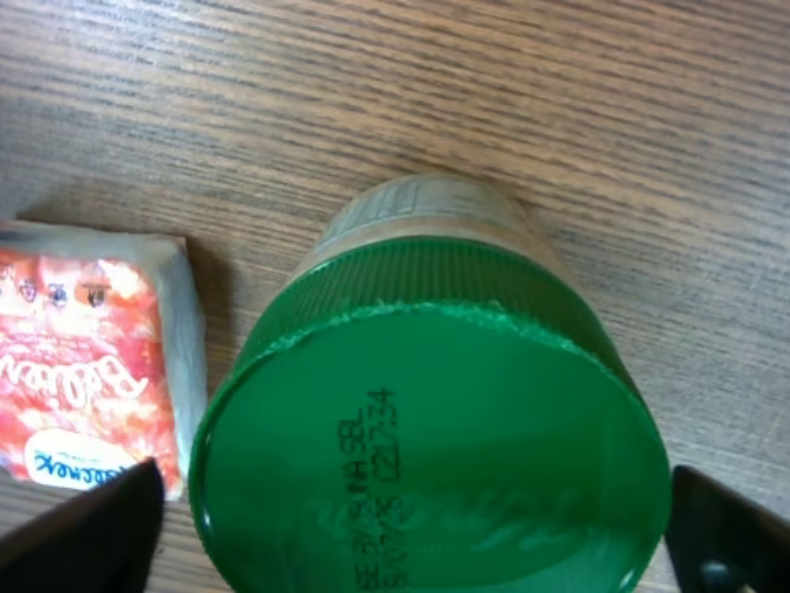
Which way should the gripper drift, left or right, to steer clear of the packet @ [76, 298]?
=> Right.
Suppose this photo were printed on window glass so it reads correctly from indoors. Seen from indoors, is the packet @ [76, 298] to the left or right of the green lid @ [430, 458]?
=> Left.
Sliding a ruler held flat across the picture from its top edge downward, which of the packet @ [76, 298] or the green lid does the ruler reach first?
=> The packet.
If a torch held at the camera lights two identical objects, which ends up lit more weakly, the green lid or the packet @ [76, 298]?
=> The packet.
